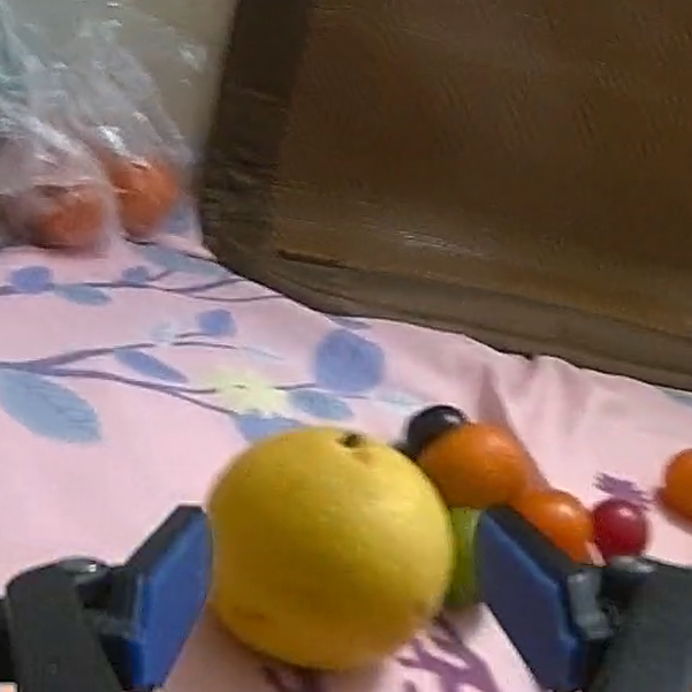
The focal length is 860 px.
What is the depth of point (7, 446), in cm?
23.4
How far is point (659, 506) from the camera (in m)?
0.330
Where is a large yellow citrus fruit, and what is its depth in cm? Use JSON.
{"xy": [328, 548], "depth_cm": 18.3}
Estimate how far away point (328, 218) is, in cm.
44.6
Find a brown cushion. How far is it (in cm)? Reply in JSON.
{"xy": [549, 40], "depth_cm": 42.3}
